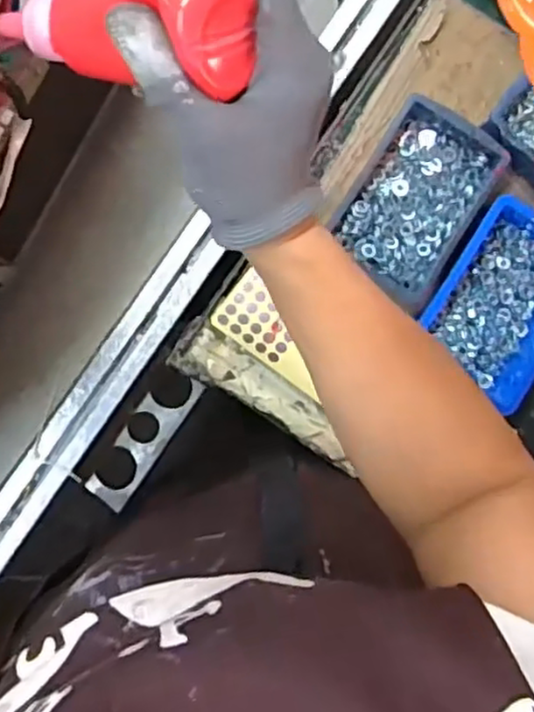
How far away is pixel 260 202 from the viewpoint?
0.978 ft

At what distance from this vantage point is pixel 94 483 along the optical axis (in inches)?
26.57

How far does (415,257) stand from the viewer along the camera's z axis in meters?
0.54

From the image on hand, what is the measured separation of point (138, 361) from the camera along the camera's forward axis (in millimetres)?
608

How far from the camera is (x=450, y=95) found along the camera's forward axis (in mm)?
554

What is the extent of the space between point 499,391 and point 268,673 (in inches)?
14.71

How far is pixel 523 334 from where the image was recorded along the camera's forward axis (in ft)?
1.86

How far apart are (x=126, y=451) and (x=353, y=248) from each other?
0.962ft

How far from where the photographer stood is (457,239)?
0.53 metres

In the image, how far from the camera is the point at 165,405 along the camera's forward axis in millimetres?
662

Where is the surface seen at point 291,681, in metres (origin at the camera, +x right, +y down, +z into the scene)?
(0.009, 0.102, 0.249)

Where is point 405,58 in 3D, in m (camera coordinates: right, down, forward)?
(0.119, -0.257, 0.549)

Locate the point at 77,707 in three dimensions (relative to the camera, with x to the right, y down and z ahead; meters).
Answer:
(-0.062, 0.112, 0.257)

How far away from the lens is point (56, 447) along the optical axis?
0.62m
